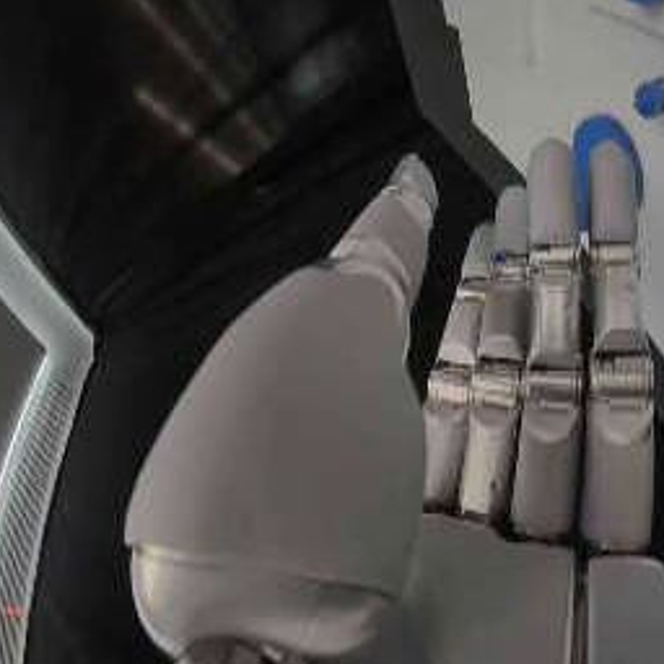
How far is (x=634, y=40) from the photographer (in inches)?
4.20

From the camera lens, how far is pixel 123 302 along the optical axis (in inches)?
61.71

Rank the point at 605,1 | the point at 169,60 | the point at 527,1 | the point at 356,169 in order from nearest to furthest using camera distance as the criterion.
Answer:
1. the point at 605,1
2. the point at 527,1
3. the point at 169,60
4. the point at 356,169

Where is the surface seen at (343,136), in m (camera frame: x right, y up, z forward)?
(0.029, 0.536, 1.137)

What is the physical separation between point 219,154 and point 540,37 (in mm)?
1120

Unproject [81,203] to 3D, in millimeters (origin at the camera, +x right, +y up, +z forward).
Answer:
(-954, 365, 1130)

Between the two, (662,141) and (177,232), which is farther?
(177,232)

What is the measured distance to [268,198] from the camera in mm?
1295

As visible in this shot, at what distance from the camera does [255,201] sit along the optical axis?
129.4 centimetres

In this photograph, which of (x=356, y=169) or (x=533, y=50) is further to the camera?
(x=356, y=169)

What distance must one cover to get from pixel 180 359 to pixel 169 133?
2.083 ft

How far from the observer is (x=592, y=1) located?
12.1 centimetres

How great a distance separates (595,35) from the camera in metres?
0.133

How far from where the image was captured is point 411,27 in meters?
0.491

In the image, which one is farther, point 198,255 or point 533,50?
point 198,255

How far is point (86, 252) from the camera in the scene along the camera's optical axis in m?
1.307

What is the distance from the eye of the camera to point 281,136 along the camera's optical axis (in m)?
1.111

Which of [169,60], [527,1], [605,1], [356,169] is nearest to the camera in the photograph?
[605,1]

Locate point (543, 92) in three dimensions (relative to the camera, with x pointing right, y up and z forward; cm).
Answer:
(16.1, 15.1, 21.6)

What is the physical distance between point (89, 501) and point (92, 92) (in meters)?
1.184

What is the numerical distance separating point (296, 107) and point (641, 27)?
1074mm

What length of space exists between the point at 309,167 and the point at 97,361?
4.142 feet

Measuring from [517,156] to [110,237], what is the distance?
1473mm
